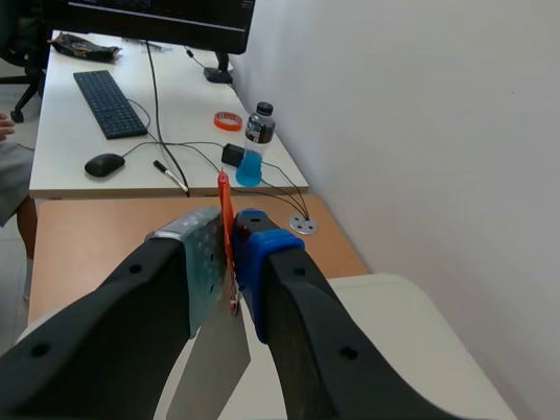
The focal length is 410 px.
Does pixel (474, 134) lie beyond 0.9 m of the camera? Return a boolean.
false

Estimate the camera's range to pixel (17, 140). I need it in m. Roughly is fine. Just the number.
2.1

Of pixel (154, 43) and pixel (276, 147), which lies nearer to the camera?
pixel (276, 147)

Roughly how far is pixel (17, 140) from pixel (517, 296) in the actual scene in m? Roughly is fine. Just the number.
2.3

